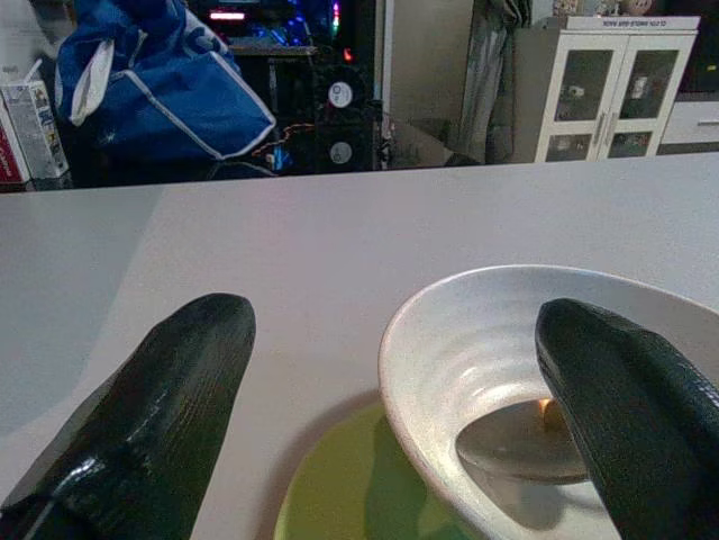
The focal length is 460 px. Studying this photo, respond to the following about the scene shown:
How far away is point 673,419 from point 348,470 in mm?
161

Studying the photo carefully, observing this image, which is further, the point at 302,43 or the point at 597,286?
the point at 302,43

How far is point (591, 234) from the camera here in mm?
468

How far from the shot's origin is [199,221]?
49.0 centimetres

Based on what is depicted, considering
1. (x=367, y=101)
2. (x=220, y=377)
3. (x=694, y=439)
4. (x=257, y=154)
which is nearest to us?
(x=694, y=439)

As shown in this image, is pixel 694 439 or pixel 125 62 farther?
pixel 125 62

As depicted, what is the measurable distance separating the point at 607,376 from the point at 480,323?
158mm

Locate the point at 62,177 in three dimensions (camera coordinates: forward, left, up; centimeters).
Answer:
(65.8, 43.4, 13.3)

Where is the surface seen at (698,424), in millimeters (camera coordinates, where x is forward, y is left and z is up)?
(60, -44, -20)

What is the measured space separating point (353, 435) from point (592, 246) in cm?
33.8

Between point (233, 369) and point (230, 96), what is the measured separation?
73.0 centimetres

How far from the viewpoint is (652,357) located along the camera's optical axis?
0.231ft

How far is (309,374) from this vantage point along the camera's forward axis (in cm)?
27.4

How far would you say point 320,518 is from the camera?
0.181 m

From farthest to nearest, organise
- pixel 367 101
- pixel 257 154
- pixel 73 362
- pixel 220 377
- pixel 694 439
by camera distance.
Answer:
pixel 367 101 → pixel 257 154 → pixel 73 362 → pixel 220 377 → pixel 694 439

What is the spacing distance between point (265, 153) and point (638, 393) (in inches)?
30.38

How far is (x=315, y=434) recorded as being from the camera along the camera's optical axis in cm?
23.5

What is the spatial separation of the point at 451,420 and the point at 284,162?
0.755m

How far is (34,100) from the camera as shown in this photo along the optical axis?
60.7 cm

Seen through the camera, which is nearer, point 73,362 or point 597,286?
point 597,286

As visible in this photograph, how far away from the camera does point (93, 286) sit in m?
0.369

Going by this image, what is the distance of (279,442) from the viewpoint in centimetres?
23.1

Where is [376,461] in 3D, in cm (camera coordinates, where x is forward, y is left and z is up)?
(20.3, -0.6, -8.5)
